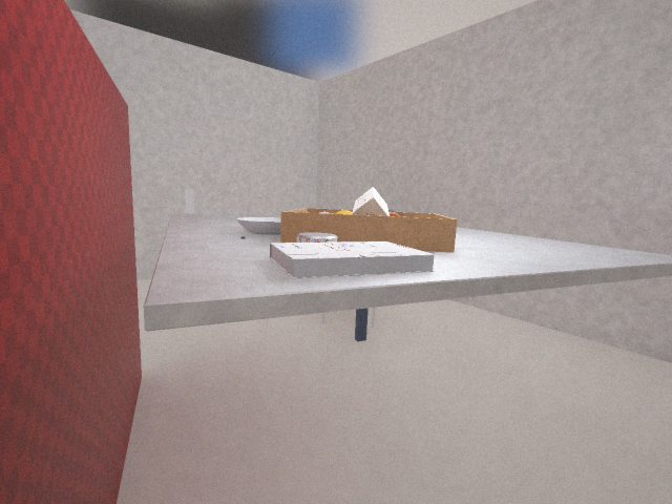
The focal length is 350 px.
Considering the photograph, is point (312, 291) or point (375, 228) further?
point (375, 228)

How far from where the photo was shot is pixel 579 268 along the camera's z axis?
65.7cm

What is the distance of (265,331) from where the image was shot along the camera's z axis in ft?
8.184

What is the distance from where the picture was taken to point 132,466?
4.046ft

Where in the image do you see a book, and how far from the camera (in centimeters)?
(348, 258), 51.5 centimeters

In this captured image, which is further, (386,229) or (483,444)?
(483,444)

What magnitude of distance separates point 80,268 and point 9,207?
354 mm

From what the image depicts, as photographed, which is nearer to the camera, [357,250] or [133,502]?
[357,250]

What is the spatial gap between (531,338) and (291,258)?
8.549ft

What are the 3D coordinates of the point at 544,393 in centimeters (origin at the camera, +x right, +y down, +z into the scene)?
(107.9, 73.1, 181.8)

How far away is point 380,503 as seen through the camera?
1123mm

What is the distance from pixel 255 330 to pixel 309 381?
80.3 centimetres

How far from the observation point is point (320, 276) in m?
0.502

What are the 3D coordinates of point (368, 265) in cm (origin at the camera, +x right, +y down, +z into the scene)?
(4.8, 2.0, 52.9)

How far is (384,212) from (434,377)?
55.42 inches

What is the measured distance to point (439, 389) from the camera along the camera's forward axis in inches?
71.63

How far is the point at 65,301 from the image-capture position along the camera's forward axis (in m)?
0.671

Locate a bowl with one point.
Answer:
(261,226)

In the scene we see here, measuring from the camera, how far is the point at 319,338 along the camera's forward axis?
7.884 feet

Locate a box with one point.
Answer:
[371, 205]
